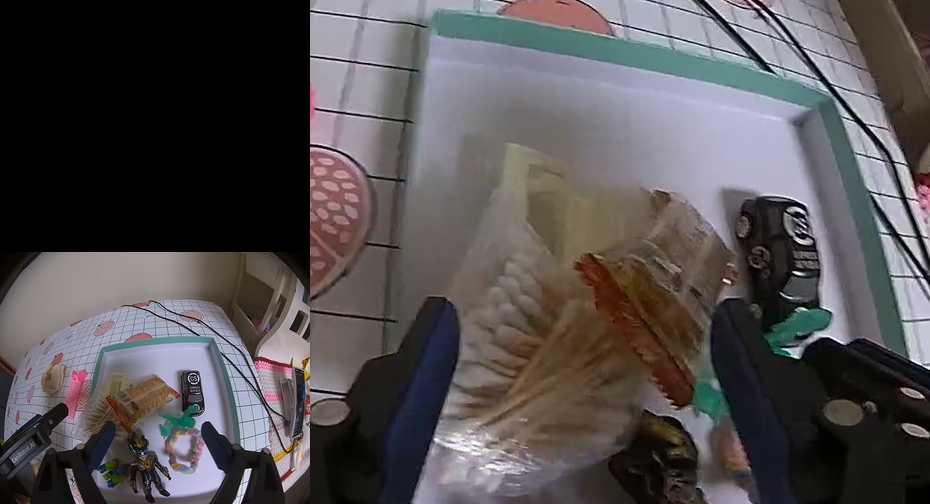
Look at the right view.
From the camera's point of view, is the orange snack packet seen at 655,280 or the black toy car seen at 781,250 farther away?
The black toy car
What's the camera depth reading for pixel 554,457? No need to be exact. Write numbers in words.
Fifteen centimetres
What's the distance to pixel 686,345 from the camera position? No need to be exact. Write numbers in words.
Sixteen centimetres
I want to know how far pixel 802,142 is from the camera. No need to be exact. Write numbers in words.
Thirty-one centimetres
